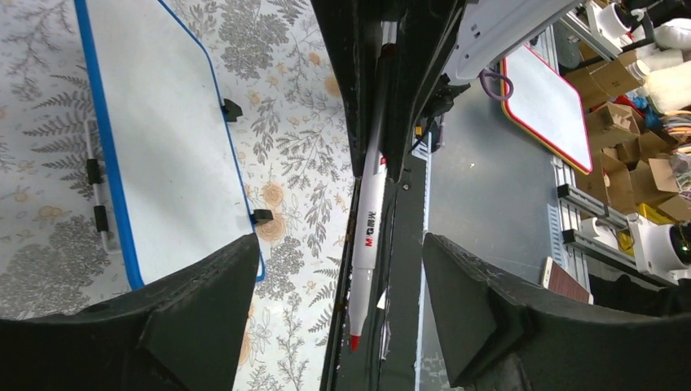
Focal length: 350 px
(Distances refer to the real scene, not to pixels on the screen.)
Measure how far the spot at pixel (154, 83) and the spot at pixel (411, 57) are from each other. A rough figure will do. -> I get 26 cm.
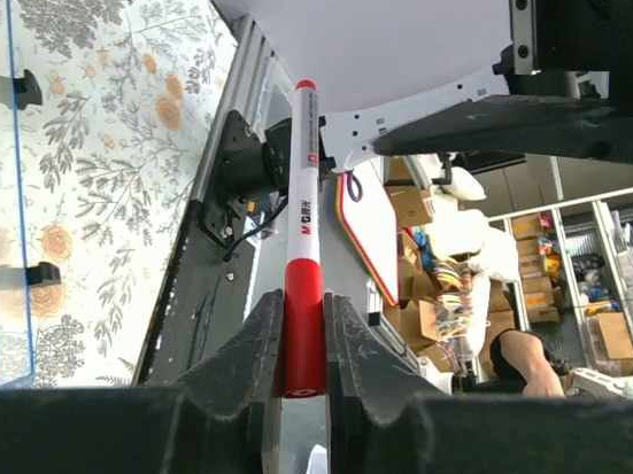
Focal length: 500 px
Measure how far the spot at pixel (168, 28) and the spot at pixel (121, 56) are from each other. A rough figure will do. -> I get 11 cm.
